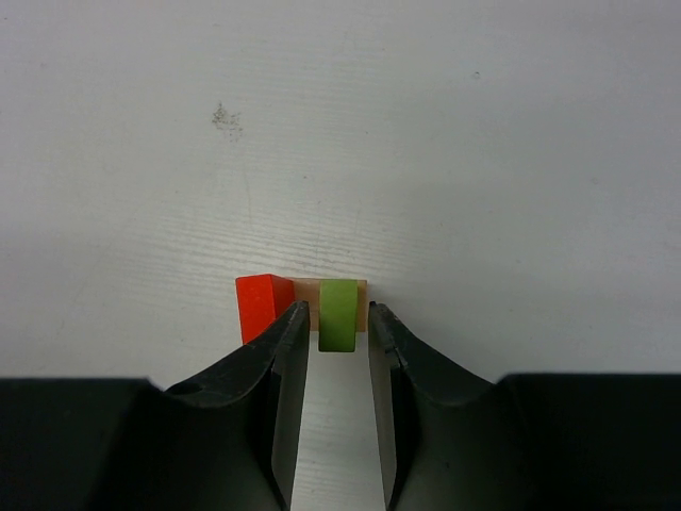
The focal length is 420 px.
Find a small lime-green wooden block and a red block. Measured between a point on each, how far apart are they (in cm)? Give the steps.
Small lime-green wooden block: at (338, 295), depth ≈ 14.4 cm
Red block: at (266, 297), depth ≈ 14.6 cm
Gap in the image plane ≈ 2.5 cm
Depth gap = 14.6 - 14.4 = 0.2 cm
Distance = √(gap in the image plane² + depth gap²) = √(2.5² + 0.2²) = 2.5 cm
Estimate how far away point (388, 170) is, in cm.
22.4
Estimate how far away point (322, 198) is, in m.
0.224
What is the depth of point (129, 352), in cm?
21.8
